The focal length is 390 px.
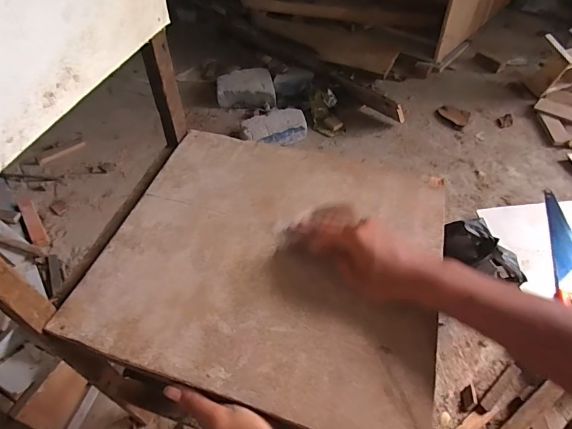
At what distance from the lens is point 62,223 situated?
40.79 inches

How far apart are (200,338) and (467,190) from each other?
36.72 inches

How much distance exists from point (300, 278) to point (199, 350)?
0.418 feet

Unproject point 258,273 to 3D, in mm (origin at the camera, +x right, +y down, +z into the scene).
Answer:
(-31, 66, 428)

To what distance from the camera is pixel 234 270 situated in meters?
0.433

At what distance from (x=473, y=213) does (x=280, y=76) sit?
31.11 inches

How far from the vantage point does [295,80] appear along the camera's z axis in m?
1.368

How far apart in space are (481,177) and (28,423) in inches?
47.00

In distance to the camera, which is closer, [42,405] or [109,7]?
[109,7]

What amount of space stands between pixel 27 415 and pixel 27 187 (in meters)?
0.717

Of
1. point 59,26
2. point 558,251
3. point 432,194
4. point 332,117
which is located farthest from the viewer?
point 332,117

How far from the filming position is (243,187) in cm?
51.2

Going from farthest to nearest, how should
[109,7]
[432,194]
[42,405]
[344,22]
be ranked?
[344,22]
[42,405]
[432,194]
[109,7]

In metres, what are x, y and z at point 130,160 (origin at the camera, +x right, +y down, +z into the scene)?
(-0.480, -0.166, 1.179)

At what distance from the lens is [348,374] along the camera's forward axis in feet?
1.175

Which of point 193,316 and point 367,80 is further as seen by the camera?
point 367,80

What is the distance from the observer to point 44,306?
387mm

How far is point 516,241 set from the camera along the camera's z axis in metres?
0.939

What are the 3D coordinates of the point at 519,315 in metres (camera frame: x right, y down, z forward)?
(0.198, 0.086, 0.333)

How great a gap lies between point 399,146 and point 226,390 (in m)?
1.024

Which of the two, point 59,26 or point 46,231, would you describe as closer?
point 59,26

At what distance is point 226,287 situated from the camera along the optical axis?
16.51 inches

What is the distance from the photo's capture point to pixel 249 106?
4.414ft
